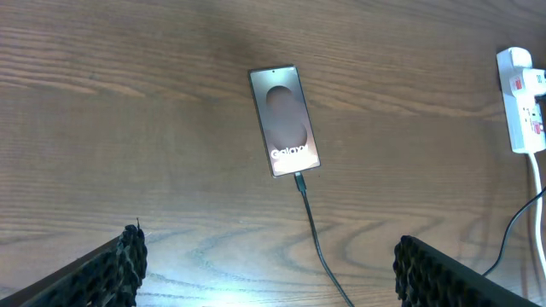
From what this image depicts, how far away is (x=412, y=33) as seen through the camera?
51.2cm

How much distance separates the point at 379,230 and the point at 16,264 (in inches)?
18.95

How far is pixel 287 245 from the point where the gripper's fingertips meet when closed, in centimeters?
32.0

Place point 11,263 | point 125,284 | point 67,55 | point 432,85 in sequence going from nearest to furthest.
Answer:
point 125,284 < point 11,263 < point 67,55 < point 432,85

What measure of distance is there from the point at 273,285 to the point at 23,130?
38.1 cm

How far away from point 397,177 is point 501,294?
0.426 meters

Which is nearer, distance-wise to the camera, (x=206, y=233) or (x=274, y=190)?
(x=206, y=233)

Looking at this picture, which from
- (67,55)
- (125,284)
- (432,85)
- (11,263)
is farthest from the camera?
(432,85)

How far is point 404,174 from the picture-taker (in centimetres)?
46.3

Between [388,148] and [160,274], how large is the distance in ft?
1.279

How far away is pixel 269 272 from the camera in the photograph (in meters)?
0.388

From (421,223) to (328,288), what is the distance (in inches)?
7.48

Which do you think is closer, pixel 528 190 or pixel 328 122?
pixel 328 122

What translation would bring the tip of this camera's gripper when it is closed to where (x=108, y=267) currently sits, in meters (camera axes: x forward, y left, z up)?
(-0.015, 0.048, 0.000)

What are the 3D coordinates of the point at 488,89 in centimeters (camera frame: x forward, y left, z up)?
(53.5, -41.6, 12.5)

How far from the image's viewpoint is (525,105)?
1.697ft

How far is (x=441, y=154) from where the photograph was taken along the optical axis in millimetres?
486

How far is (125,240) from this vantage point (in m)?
0.090

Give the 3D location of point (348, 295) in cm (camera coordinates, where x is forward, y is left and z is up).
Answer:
(40.9, -10.9, -21.1)

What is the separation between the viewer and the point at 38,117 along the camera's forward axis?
0.349m

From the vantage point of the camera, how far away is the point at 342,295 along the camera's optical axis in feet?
1.336

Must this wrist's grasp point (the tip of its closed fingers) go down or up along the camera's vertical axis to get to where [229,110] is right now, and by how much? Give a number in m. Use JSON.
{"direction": "up", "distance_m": 0.097}

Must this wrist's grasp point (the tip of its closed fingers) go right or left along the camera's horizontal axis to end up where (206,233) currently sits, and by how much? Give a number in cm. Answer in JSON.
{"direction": "left", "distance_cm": 9.3}

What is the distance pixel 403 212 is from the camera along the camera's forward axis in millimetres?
451

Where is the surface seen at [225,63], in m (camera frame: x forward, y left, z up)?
(0.418, 0.075, 0.136)

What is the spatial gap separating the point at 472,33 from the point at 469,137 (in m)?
0.218

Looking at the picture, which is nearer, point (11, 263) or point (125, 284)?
point (125, 284)
